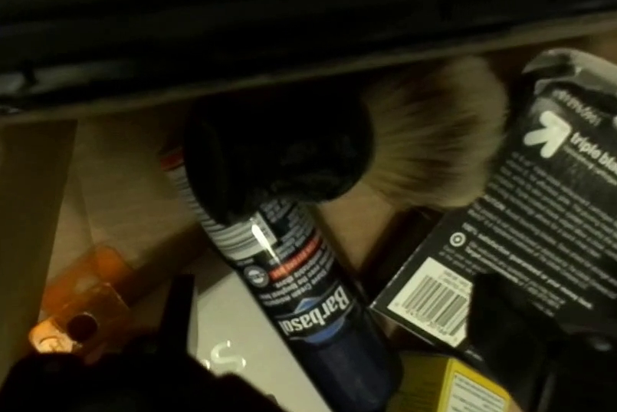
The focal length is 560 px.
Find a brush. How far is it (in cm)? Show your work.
Location: (402, 133)
Edge pixels: (187, 173), (503, 125)
Size in the image = √((503 - 187)² + (173 - 125)²) = 320 px
True size ≈ 10.2 cm
Distance from the camera = focal length × true size / size in the image = 560 × 10.2 / 320 = 17.9 cm
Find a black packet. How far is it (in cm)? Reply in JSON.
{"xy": [589, 223], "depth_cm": 20.4}
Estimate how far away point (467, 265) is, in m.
0.208
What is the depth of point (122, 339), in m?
0.198
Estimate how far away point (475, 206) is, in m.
0.201
